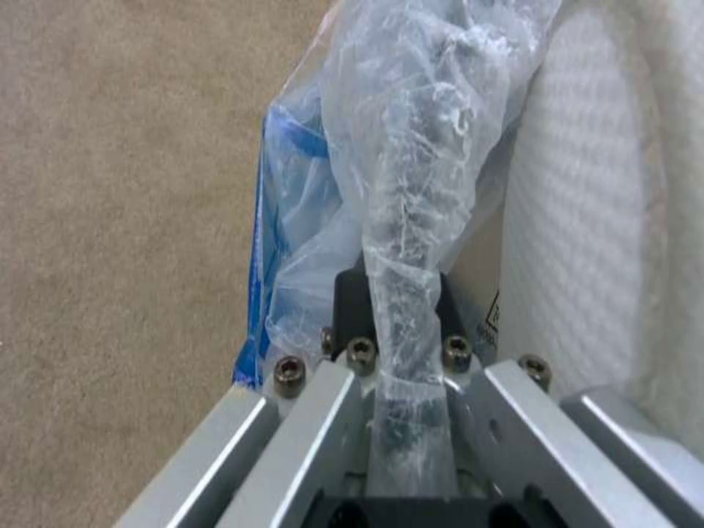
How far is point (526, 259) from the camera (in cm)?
15.3

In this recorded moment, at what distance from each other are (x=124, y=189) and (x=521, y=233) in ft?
1.460

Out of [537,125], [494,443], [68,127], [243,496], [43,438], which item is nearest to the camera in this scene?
[243,496]

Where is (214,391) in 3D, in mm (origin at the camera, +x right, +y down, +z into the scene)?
(-150, 104, 391)

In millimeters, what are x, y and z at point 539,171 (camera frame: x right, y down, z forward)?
(77, -29, 142)

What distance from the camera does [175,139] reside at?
47.4 centimetres

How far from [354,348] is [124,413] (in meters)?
0.365

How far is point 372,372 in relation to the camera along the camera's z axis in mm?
98

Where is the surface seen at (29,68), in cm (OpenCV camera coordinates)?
(-41.9, -19.4, 45.9)

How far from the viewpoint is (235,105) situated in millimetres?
536

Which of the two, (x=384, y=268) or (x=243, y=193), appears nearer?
(x=384, y=268)

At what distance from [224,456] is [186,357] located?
36.9 cm

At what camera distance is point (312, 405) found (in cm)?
7.9

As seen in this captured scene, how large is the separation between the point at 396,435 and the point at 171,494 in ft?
0.171

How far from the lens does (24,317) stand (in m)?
0.370

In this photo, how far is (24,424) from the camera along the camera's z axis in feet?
1.112

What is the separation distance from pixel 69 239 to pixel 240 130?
0.239 meters

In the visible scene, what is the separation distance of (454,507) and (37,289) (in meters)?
0.471

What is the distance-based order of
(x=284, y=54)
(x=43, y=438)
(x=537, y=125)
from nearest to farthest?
(x=537, y=125)
(x=43, y=438)
(x=284, y=54)

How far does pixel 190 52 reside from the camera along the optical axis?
54.7 cm

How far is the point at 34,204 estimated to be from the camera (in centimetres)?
39.3

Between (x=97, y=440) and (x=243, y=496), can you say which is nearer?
(x=243, y=496)

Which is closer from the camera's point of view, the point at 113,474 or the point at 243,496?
the point at 243,496
